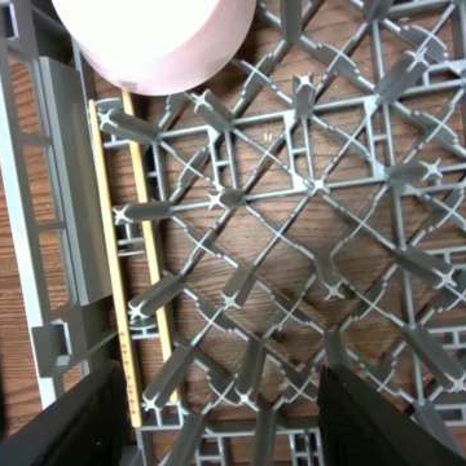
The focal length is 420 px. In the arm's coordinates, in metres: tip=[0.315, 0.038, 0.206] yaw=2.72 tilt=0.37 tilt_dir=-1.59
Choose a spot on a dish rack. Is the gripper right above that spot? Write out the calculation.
Dish rack: at (460, 386)
Going straight down, the gripper lands at: (266, 253)
Error right in the image ≈ 0.106 m
Error up in the image ≈ -0.058 m
Image right, in the arm's axes = (cos(yaw), sin(yaw)) = (cos(2.72), sin(2.72)) = (-0.912, 0.409)
Image up, in the arm's axes = (-sin(yaw), cos(yaw)) = (-0.409, -0.912)
Move = error right · image right + error up · image up = 0.106 · (-0.912, 0.409) + (-0.058) · (-0.409, -0.912) = (-0.073, 0.096) m
New position = tip + move = (0.315, 0.038) + (-0.073, 0.096) = (0.242, 0.134) m
Length of the move = √((-0.073)² + 0.096²) = 0.121 m
Lined up (within 0.02 m)? 0.121 ≥ 0.02, so no
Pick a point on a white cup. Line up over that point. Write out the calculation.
White cup: at (157, 44)
Going straight down, the gripper lands at: (266, 253)
Error right in the image ≈ -0.054 m
Error up in the image ≈ 0.120 m
Image right, in the arm's axes = (cos(yaw), sin(yaw)) = (cos(2.72), sin(2.72)) = (-0.912, 0.409)
Image up, in the arm's axes = (-sin(yaw), cos(yaw)) = (-0.409, -0.912)
Move = error right · image right + error up · image up = -0.054 · (-0.912, 0.409) + 0.120 · (-0.409, -0.912) = (0.000, -0.132) m
New position = tip + move = (0.315, 0.038) + (0.000, -0.132) = (0.315, -0.094) m
Length of the move = √(0.000² + (-0.132)²) = 0.132 m
Already lined up (within 0.02 m)? 0.132 ≥ 0.02, so no
